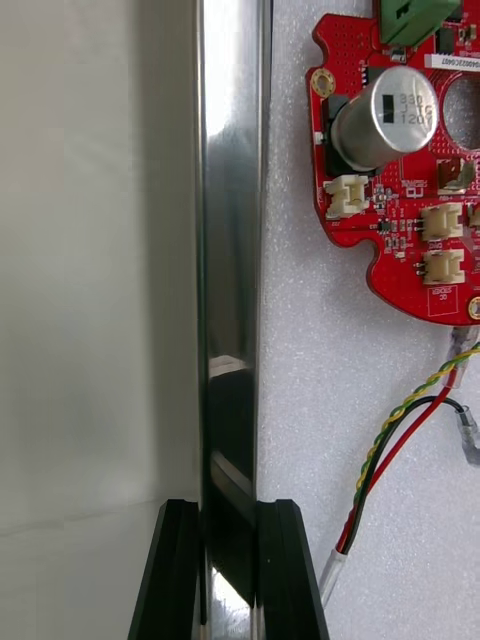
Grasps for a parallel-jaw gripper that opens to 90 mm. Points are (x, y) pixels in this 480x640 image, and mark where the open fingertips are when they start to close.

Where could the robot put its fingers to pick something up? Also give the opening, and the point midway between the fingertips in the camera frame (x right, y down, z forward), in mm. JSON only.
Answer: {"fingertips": [[307, 142], [425, 152]], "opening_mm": 38, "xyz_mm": [38, -47, 107]}

